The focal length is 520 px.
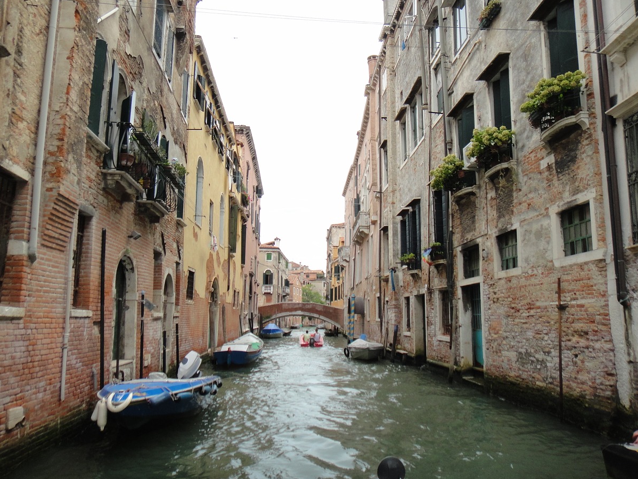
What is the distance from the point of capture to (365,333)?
22650 millimetres

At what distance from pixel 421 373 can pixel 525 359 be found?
529 centimetres

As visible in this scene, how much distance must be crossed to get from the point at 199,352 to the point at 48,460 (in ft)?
31.8

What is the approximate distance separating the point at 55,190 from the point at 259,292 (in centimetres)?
3796

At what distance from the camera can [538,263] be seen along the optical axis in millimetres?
7660

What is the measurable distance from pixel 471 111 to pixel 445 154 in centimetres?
152

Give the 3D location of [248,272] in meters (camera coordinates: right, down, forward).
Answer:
(-3.95, 1.83, 29.10)

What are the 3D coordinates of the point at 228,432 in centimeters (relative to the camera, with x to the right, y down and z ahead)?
(-123, 263, 700)

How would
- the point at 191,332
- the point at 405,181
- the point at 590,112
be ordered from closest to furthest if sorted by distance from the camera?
the point at 590,112 → the point at 191,332 → the point at 405,181

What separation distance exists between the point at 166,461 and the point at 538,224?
19.5 ft

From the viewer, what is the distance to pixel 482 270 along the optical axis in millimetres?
9816

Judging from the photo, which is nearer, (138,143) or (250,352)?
(138,143)

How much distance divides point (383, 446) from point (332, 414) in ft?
7.32

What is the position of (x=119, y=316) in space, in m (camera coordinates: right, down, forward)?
(-3.25, 1.25, 8.41)

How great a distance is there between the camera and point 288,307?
124 feet

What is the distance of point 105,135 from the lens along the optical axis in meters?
7.36

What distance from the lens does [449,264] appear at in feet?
37.5

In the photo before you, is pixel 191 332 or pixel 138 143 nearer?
pixel 138 143

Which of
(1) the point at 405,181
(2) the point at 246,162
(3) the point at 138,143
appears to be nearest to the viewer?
(3) the point at 138,143

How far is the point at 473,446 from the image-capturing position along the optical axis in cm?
605

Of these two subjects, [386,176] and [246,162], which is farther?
[246,162]

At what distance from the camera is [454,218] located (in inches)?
448

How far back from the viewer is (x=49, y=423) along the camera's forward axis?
5510mm
